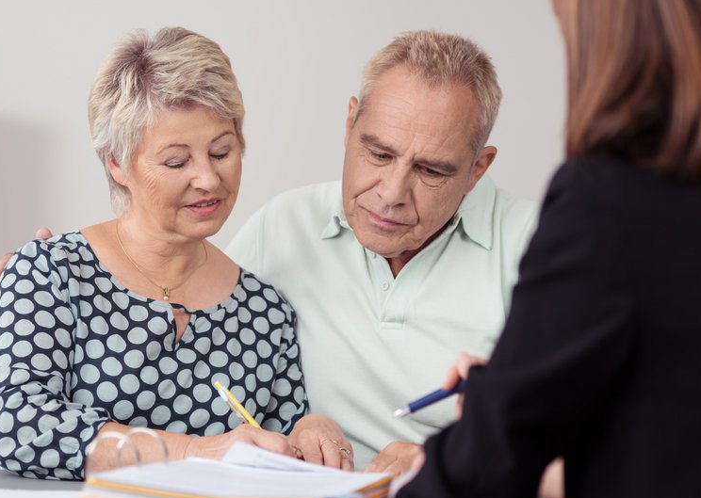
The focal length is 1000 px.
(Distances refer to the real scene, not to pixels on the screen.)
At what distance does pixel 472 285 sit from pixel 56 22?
110 inches

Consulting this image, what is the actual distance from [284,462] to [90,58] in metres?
3.28

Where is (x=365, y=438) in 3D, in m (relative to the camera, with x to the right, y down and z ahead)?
(0.03, 0.38, 2.02)

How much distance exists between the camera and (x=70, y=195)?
13.8ft

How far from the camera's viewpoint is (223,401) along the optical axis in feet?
6.15

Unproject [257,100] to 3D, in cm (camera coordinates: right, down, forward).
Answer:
(-39, -63, 424)

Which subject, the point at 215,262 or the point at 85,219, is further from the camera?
the point at 85,219

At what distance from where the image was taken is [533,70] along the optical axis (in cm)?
429

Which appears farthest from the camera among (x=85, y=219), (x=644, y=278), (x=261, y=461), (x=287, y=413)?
(x=85, y=219)

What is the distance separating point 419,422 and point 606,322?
1208 millimetres

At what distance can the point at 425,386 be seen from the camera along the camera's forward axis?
2.03 metres

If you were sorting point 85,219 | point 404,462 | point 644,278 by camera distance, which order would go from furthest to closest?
point 85,219, point 404,462, point 644,278

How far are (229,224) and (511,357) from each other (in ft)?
11.2

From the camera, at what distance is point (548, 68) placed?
4.30m

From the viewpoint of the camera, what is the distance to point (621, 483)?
0.90 m

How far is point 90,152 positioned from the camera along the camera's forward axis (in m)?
4.23

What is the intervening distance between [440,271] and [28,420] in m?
0.91

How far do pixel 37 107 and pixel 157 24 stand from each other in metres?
0.62

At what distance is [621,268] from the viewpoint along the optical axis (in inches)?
34.4

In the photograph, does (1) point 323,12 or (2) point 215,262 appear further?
(1) point 323,12

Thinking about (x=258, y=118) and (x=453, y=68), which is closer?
(x=453, y=68)

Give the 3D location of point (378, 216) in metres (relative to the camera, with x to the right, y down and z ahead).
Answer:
(0.06, -0.07, 2.00)

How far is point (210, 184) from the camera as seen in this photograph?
183 centimetres
